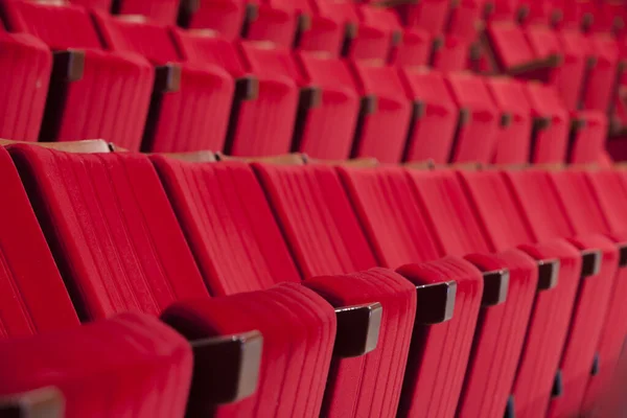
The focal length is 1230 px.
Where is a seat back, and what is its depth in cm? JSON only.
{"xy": [110, 231], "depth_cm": 317.6}
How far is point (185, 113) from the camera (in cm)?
443.9
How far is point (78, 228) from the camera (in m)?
3.081
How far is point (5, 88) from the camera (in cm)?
375.6
